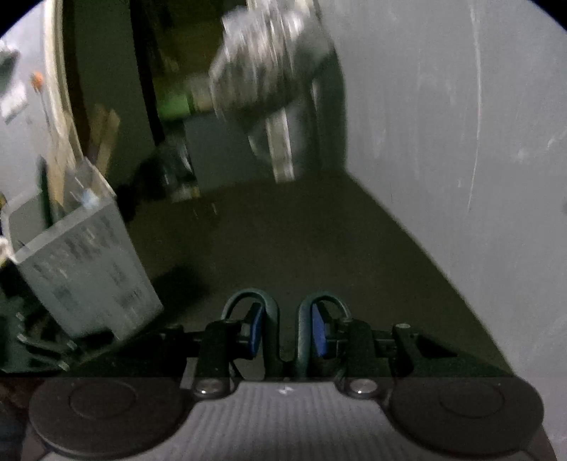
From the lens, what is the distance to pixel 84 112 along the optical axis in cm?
66.0

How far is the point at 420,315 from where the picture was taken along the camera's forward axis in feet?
0.68

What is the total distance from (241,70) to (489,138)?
1.297ft

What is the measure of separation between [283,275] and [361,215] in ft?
0.51

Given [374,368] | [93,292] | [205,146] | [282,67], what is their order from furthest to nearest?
[205,146], [282,67], [93,292], [374,368]

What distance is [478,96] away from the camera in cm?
14.3

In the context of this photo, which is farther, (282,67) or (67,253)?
(282,67)

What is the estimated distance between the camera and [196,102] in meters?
1.64

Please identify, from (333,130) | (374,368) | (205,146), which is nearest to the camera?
(374,368)

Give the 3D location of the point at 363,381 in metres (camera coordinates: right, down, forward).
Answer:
(0.018, 0.032, 0.054)

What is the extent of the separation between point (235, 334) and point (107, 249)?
0.17m

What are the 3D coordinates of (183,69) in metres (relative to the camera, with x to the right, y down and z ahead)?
(-0.748, -1.267, 1.477)

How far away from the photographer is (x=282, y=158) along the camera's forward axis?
68.6 cm

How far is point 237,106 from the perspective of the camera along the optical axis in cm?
42.0

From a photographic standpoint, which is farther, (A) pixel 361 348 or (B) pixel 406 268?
(B) pixel 406 268

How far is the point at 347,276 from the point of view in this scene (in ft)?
0.88

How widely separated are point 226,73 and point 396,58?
0.29m

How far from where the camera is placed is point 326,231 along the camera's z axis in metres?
0.34

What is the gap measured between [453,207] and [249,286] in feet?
0.74

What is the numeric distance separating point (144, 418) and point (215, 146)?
1.13m

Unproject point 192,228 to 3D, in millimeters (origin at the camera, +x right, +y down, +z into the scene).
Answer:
(-150, -28, 400)

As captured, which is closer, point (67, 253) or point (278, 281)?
point (67, 253)

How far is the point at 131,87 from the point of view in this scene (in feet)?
4.59
